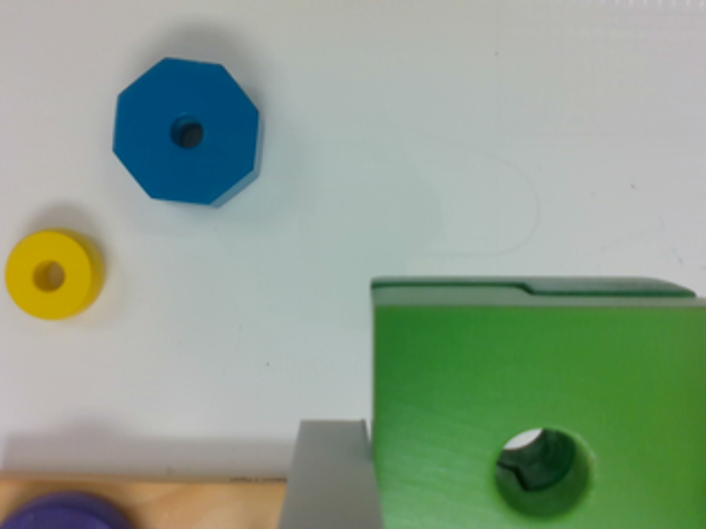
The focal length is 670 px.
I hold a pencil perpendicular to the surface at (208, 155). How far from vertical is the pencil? 1°
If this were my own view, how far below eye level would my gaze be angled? 88°
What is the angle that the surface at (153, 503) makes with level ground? 1°
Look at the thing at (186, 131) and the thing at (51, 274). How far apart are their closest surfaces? 4.3 cm
